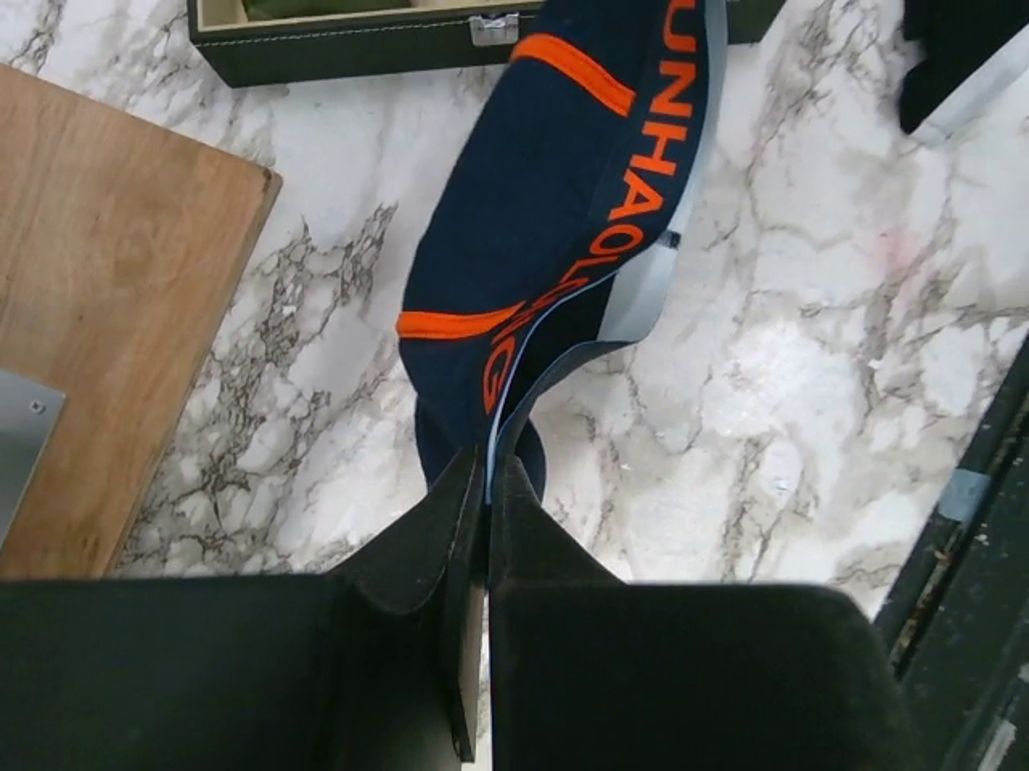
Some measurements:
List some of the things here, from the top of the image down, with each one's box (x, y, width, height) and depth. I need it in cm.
dark green box: [188, 0, 597, 87], 35.7 cm
wooden board: [0, 67, 280, 511], 37.4 cm
gray metal plate: [0, 369, 64, 176], 36.5 cm

